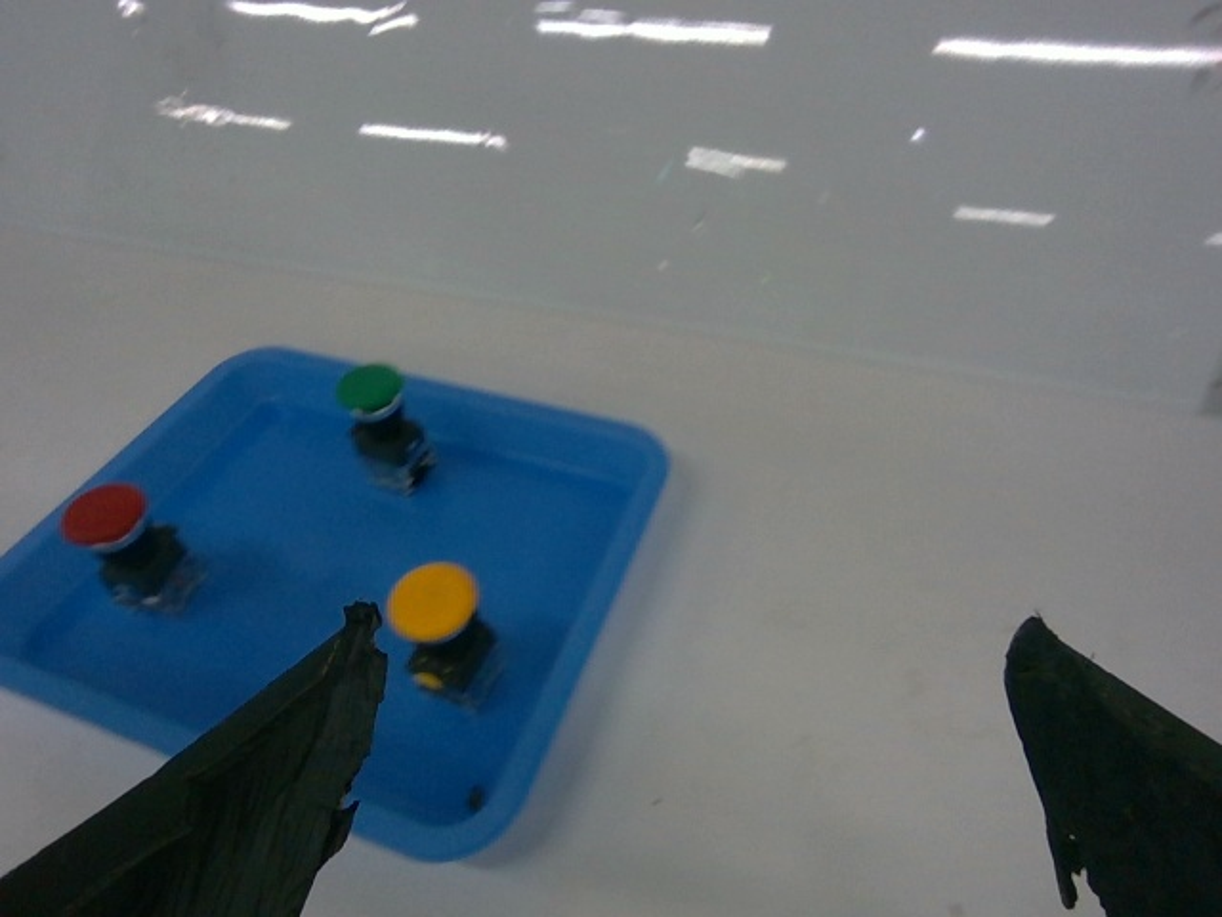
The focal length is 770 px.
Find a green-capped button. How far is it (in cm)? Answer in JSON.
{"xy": [371, 386], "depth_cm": 42.5}
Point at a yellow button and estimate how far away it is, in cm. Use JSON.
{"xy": [434, 600], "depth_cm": 32.5}
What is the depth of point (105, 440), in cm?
52.5
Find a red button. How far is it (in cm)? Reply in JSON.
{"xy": [107, 511], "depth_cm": 37.3}
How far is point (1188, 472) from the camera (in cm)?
46.2
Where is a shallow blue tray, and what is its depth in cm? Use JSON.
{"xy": [537, 497], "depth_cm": 46.3}
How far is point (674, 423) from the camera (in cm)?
50.7
